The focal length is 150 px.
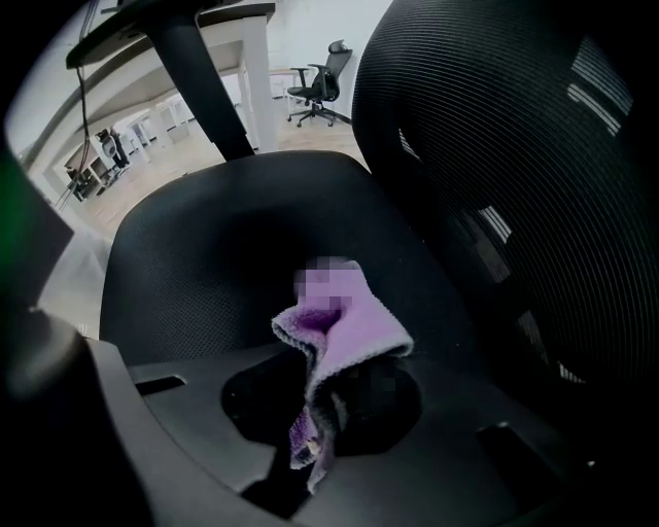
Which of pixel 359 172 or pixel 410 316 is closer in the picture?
pixel 410 316

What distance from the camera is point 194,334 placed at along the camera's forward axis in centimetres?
9.3

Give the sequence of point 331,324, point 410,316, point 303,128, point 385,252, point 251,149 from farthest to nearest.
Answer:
point 303,128 → point 251,149 → point 385,252 → point 410,316 → point 331,324

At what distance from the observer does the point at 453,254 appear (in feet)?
0.50

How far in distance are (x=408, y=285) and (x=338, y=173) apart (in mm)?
166

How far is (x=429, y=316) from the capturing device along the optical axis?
12.4 centimetres

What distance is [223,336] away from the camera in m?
0.10

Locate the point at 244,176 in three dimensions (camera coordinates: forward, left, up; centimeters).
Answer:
(16.8, 10.7, 10.7)

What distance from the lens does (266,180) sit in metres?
0.17

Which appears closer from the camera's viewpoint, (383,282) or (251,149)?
(383,282)

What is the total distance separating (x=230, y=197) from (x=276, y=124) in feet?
7.42

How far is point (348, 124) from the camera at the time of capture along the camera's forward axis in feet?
5.38

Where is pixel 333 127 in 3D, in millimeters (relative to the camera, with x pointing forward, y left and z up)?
(1538, -39, 1618)

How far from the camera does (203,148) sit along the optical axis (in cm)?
124.1

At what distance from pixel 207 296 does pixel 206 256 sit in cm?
3.9

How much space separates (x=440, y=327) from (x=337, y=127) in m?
2.21

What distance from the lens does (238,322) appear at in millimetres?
103

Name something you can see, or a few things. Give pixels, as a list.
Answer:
- purple cloth [346, 335]
